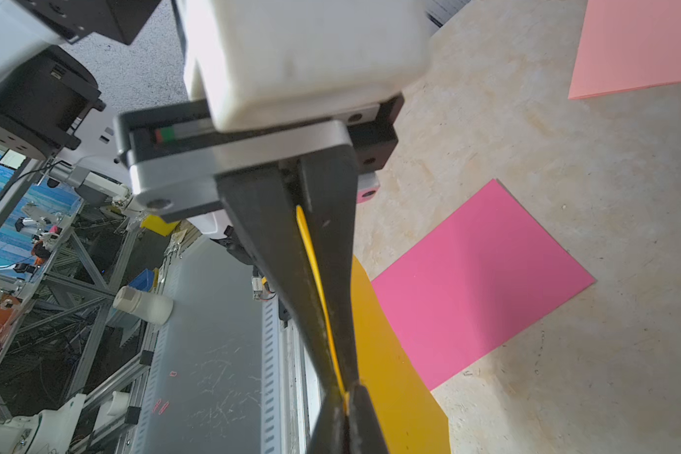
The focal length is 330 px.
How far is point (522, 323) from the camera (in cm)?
30.4
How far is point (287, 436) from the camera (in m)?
0.413
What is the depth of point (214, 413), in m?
0.524
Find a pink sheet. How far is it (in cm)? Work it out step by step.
Pixel: (487, 275)
Edge pixels: (437, 226), (512, 336)
Span in the image = sqrt((512 - 437)^2 + (336 - 226)^2) = 133 px
Physical span: about 13.8 cm
Depth = focal length * physical span / span in the image = 330 * 13.8 / 133 = 34.2 cm
